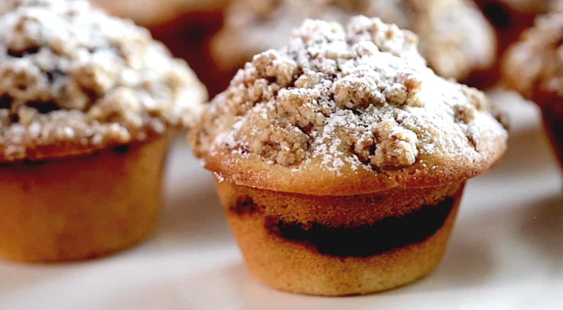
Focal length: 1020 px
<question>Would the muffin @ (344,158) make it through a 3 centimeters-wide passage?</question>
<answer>no</answer>
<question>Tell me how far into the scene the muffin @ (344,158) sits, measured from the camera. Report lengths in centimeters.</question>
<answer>24.8 centimeters</answer>
